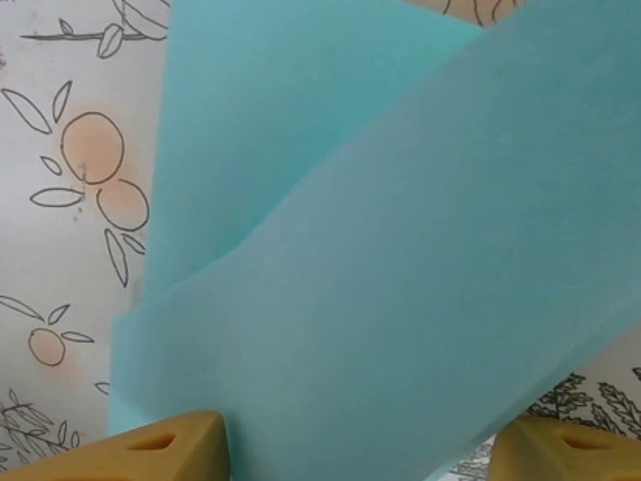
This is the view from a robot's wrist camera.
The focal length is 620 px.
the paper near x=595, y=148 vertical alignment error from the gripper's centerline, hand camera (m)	0.048 up
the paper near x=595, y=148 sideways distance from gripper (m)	0.026 right
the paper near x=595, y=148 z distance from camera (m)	0.070
